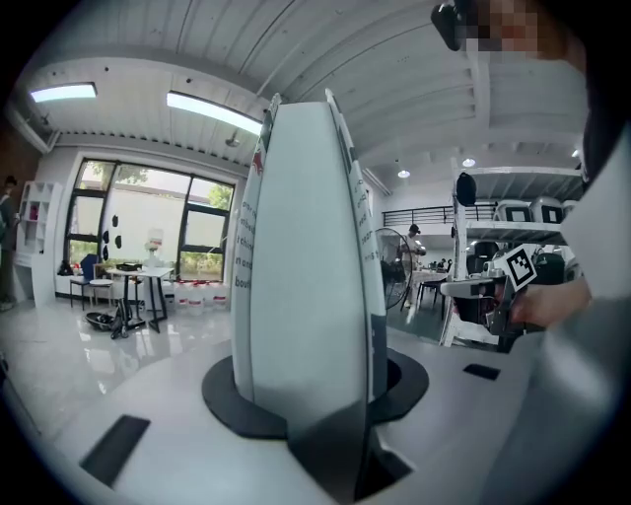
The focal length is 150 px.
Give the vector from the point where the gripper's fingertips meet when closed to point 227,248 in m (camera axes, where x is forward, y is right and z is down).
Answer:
(2.956, -2.009, -0.179)

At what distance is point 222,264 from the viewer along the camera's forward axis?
308.7 cm

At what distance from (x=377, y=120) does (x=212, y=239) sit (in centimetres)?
370.4

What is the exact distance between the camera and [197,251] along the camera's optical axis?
106.39 inches

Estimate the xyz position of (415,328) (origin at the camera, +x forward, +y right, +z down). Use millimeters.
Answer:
(1643, 1321, 1004)

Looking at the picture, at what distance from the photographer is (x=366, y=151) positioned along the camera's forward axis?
2.01 metres

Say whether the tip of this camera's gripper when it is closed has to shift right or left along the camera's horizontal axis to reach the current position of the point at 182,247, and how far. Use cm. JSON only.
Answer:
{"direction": "left", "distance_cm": 276.2}

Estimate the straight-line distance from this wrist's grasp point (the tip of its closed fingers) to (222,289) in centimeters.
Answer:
306.3

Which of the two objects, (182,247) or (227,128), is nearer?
(227,128)

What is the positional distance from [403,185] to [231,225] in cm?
802.3

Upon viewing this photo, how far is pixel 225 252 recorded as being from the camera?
3105 millimetres

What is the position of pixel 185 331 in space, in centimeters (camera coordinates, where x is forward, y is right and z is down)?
(147.9, -174.6, 105.2)

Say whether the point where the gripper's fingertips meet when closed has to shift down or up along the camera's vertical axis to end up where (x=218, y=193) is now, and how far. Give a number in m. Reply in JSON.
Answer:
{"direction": "up", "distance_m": 1.427}

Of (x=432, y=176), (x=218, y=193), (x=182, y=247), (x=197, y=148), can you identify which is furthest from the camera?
(x=432, y=176)

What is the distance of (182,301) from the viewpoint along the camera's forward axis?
6.321 feet

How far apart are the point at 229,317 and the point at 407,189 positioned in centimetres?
869.7

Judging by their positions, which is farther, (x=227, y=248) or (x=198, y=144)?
(x=227, y=248)

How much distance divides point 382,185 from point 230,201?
7.05 m

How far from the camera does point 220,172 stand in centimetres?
264.6

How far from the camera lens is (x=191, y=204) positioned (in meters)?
2.55

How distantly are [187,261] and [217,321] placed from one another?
152.6 cm

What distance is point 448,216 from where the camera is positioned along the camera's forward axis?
5181mm

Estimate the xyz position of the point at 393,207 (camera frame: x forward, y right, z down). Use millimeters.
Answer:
(7204, 4120, -2446)

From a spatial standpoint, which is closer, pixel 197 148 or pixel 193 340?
pixel 193 340

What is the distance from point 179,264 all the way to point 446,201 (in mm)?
9371

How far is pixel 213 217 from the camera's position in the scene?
9.525 feet

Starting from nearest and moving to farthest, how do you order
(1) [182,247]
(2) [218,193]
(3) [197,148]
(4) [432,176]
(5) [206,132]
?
(5) [206,132] < (3) [197,148] < (1) [182,247] < (2) [218,193] < (4) [432,176]
